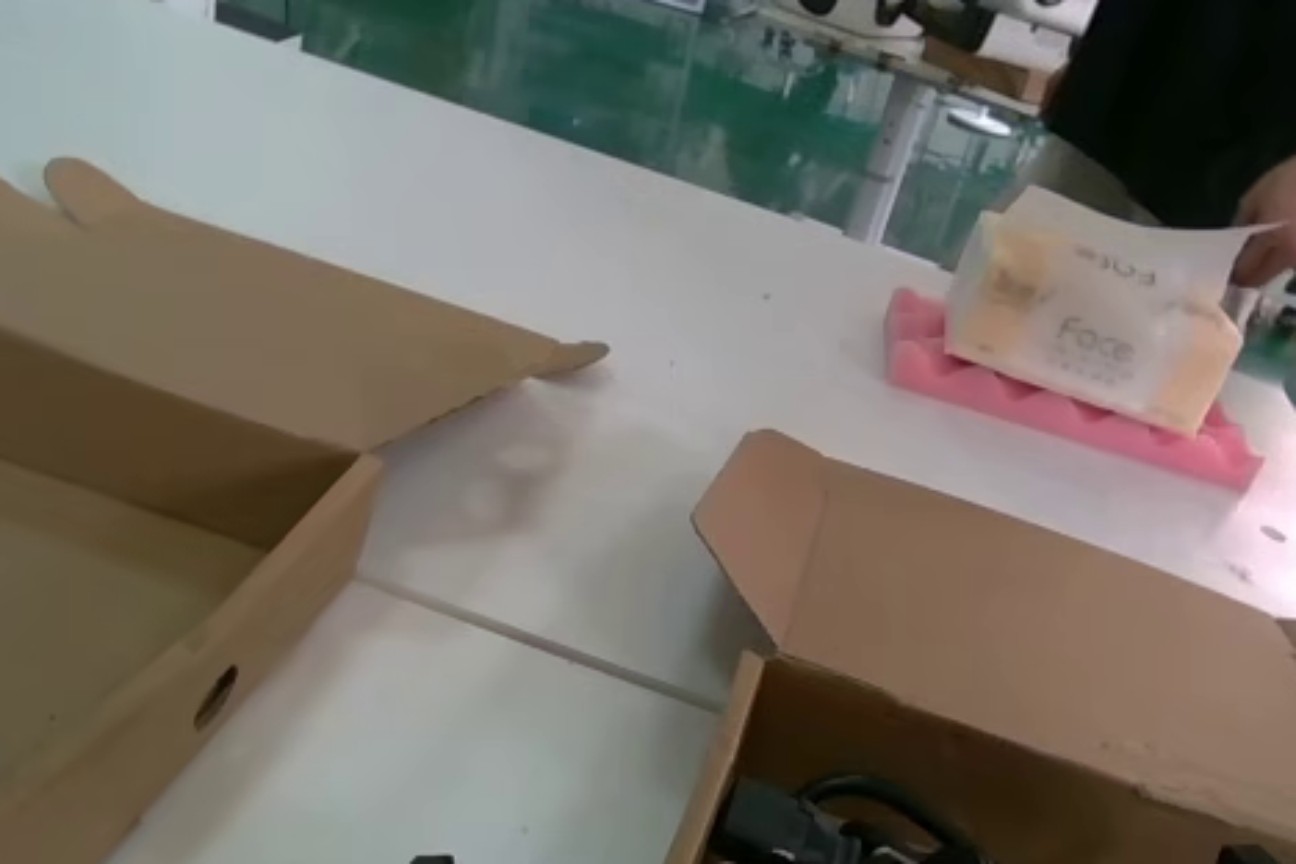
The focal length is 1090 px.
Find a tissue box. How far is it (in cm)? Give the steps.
Pixel: (1086, 306)
Endpoints: (968, 251), (1242, 342)
Apparent size = √((1242 − 968)² + (342 − 251)²) = 289 px
True size ≈ 16.6 cm
Distance = focal length × true size / apparent size = 1090 × 16.6 / 289 = 62.6 cm
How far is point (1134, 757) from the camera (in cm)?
34.5
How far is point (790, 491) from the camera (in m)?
0.461
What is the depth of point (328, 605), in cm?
36.4
